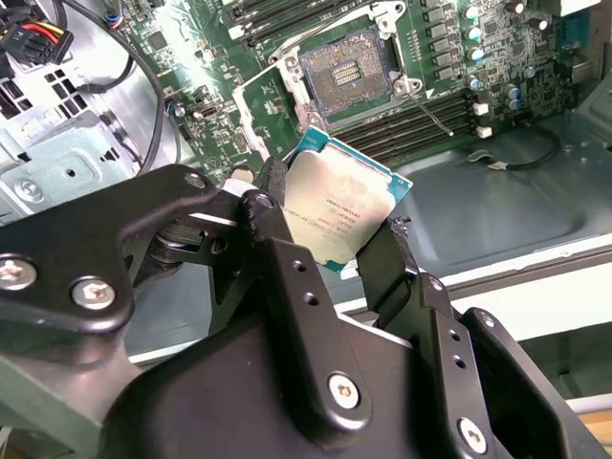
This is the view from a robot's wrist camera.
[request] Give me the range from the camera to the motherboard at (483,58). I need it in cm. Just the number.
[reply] 27.7
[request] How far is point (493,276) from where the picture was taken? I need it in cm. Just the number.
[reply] 20.4
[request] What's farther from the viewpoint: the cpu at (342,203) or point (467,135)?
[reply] point (467,135)
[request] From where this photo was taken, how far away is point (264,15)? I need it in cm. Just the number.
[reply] 26.1
